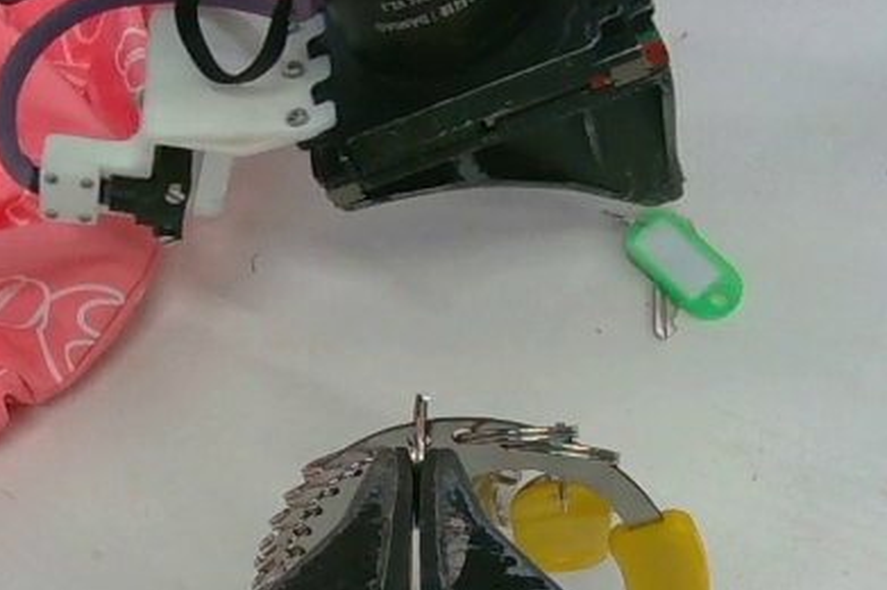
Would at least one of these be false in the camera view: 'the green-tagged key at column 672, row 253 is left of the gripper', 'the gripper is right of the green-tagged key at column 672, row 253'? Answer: yes
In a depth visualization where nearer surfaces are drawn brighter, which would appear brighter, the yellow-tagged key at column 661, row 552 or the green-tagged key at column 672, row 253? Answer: the yellow-tagged key
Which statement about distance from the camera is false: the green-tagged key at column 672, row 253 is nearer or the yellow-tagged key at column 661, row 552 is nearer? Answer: the green-tagged key is nearer
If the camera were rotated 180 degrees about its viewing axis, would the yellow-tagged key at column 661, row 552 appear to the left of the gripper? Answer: yes
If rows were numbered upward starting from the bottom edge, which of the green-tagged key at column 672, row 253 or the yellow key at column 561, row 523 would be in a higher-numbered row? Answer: the green-tagged key
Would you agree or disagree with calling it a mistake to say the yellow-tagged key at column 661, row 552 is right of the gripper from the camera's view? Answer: disagree
